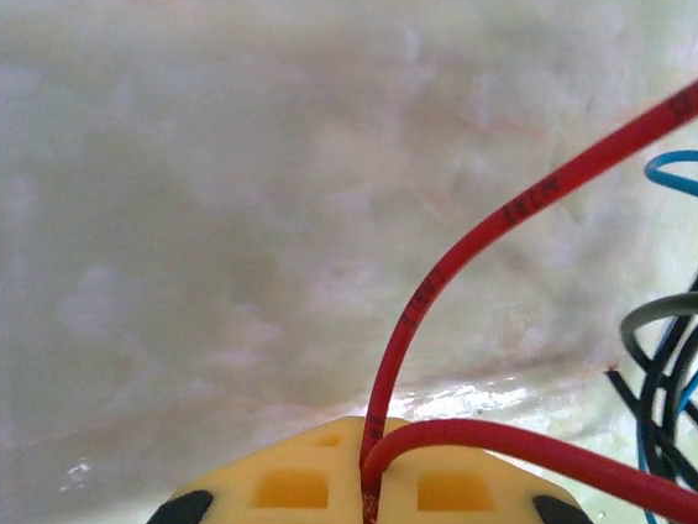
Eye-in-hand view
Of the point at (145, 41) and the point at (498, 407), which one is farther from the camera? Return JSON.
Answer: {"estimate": "point at (498, 407)"}
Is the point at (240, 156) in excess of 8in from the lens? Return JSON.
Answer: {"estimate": false}
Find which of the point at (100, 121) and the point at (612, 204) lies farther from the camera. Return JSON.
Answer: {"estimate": "point at (612, 204)"}
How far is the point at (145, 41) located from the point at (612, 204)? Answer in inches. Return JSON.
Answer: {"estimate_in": 4.5}
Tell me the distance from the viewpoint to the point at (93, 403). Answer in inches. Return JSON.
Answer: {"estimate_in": 3.8}
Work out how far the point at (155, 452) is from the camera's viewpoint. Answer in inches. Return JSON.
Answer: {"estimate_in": 4.0}
